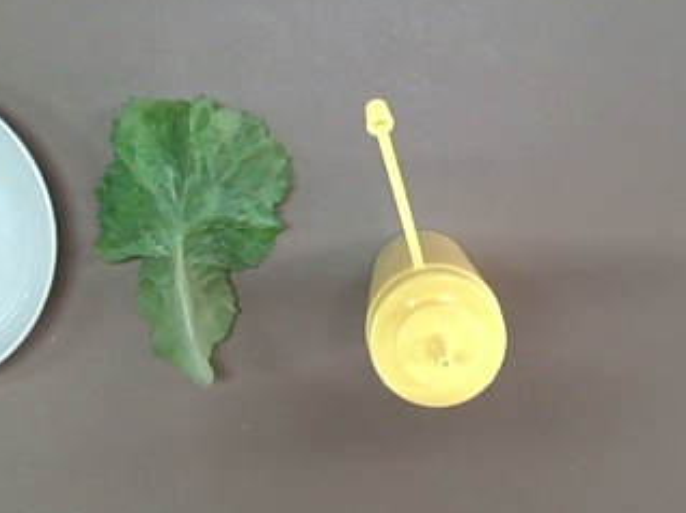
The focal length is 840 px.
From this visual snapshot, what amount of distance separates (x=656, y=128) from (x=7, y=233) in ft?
1.348

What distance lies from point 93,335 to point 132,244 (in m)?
0.071

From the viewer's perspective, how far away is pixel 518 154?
1.691 feet

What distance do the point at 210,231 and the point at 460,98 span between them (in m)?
0.175

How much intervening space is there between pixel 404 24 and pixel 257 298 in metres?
0.194

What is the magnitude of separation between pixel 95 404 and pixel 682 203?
397 millimetres

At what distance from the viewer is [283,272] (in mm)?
534

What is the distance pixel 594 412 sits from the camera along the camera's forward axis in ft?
1.755

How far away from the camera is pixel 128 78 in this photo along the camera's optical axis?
20.53 inches

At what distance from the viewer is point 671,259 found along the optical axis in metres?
0.519

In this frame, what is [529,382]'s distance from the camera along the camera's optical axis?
0.535 metres

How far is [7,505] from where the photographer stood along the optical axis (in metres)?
0.563

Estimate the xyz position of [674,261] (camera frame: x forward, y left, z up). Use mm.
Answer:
(520, -211, -3)

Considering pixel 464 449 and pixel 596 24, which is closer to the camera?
pixel 596 24

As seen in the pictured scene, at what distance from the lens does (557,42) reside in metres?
0.505

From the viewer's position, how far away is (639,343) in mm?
528

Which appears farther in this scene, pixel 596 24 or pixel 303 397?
pixel 303 397

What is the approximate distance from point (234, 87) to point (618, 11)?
0.240m

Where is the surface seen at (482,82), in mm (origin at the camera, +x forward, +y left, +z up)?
(511, -86, 107)

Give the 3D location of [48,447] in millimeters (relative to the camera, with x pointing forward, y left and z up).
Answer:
(556, 192, -125)
